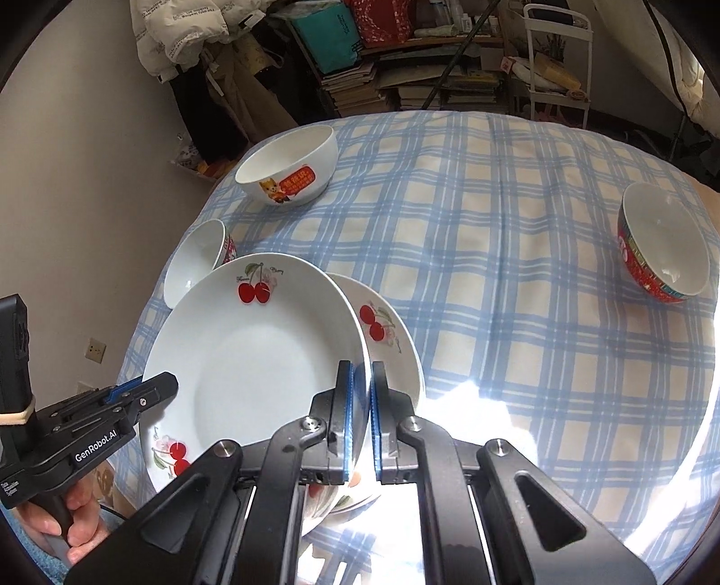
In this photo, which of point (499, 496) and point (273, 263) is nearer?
point (499, 496)

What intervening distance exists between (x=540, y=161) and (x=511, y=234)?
0.123 m

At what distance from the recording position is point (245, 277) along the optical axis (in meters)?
0.182

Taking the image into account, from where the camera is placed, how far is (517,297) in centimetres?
18.8

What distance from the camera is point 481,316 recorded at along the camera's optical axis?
0.631 ft

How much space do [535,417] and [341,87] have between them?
41.79 inches

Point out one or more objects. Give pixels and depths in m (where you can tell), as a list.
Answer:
- pale plain wall [89,189]
- blue checked tablecloth [495,270]: 0.203 m

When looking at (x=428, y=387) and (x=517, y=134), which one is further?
(x=517, y=134)

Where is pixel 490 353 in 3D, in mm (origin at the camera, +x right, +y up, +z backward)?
(93, -39, -179)

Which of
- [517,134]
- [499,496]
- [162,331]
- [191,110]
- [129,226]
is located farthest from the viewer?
[129,226]

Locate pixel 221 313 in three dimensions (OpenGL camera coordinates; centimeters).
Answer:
(-10.2, -1.1, -18.8)

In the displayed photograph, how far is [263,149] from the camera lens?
1.099 ft

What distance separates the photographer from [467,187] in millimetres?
252

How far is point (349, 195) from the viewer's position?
296 millimetres

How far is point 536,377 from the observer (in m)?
0.160

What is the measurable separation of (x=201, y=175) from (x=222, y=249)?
984 mm

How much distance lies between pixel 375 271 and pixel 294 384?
121 mm

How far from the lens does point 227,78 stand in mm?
661
